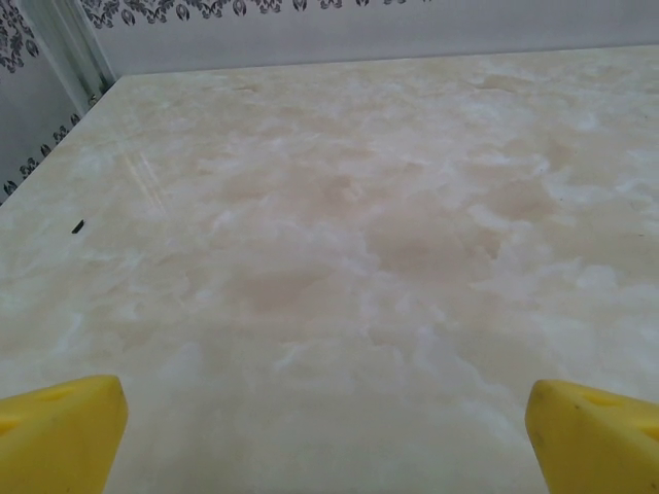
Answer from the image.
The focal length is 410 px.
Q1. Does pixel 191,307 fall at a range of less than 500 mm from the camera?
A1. yes

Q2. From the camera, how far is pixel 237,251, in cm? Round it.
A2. 24

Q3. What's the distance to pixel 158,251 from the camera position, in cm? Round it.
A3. 24

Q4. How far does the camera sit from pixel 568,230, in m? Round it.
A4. 0.22

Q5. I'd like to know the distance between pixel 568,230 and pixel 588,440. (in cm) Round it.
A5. 18

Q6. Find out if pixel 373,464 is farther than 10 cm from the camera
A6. yes

